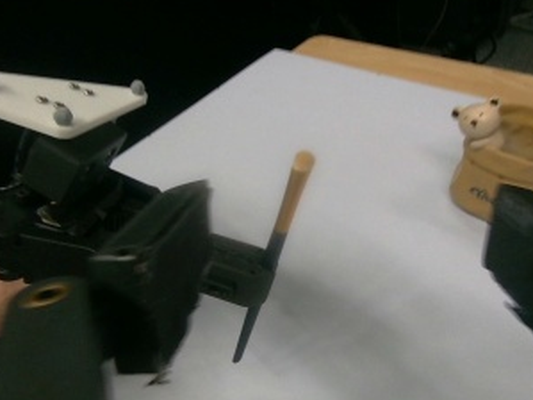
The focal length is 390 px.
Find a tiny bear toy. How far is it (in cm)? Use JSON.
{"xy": [478, 116], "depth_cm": 26.7}
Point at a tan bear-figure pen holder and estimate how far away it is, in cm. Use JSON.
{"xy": [523, 141], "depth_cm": 31.5}
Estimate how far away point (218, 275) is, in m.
0.195
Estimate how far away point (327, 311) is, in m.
0.296
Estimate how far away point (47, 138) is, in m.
0.165
